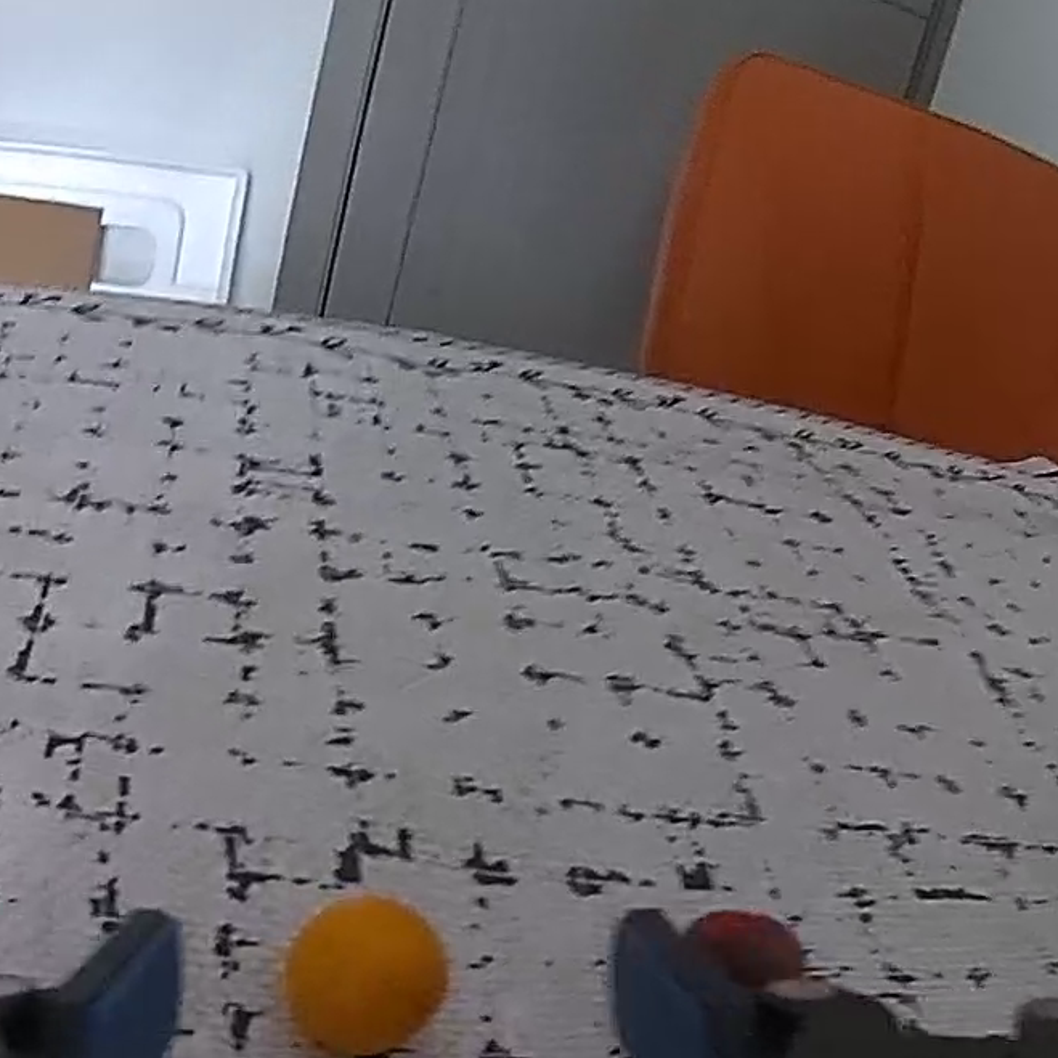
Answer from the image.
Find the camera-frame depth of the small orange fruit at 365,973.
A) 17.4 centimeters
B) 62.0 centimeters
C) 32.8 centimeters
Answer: A
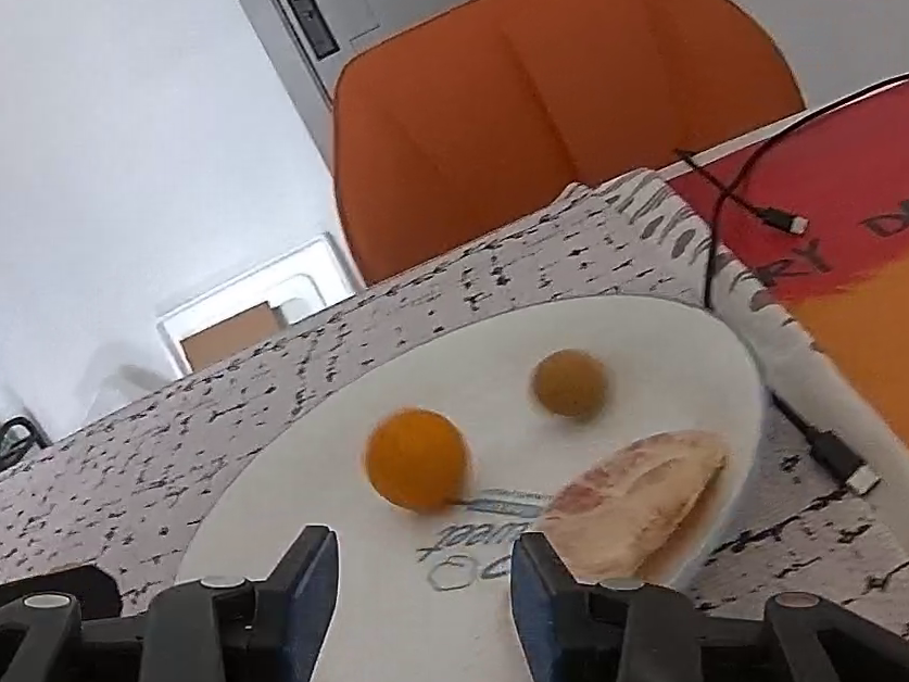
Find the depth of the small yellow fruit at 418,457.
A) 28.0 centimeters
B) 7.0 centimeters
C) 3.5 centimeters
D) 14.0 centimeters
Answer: A
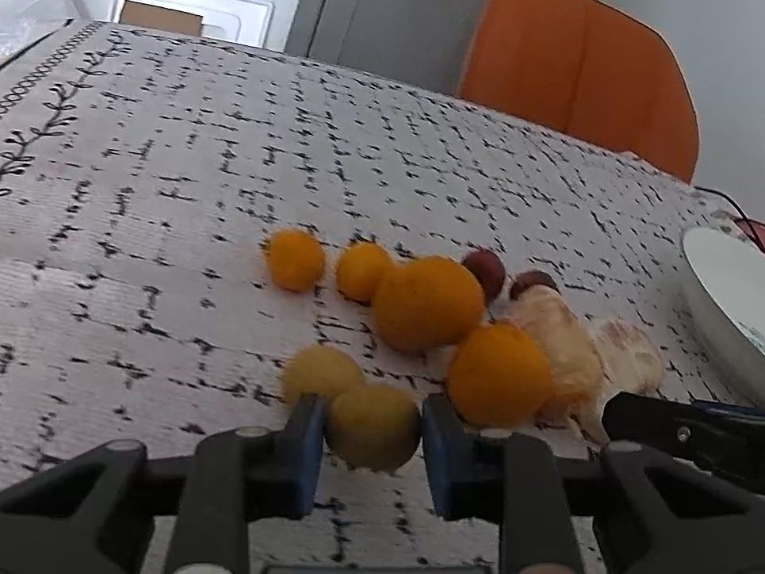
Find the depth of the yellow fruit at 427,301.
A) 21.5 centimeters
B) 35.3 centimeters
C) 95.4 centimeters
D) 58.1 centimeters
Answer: A
